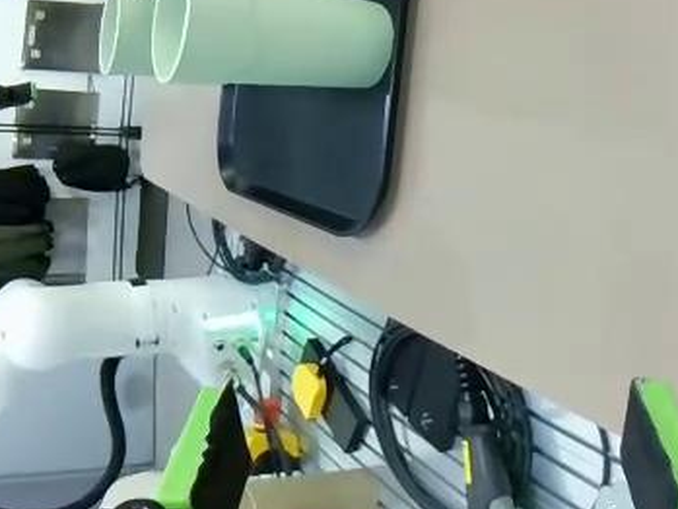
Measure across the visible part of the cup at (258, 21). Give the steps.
True size ≈ 17.4 cm
Opposite edges: (155, 17), (393, 28)
Size in pixels = sqrt((393 - 155)^2 + (28 - 17)^2) = 238 px
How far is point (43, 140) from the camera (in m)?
3.813
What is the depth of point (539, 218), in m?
0.390
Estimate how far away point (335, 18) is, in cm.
47.3
